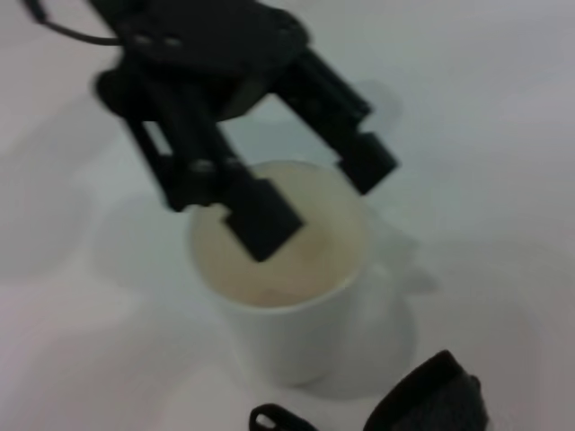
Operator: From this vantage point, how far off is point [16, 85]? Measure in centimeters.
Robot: 42.6 centimeters
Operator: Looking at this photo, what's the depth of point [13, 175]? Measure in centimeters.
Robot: 35.7 centimeters
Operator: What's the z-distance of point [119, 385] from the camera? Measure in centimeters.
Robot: 25.9 centimeters
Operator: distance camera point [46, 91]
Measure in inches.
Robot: 16.5 inches
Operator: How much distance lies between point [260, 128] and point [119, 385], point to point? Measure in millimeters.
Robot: 194 millimeters
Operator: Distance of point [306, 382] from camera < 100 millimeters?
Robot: no
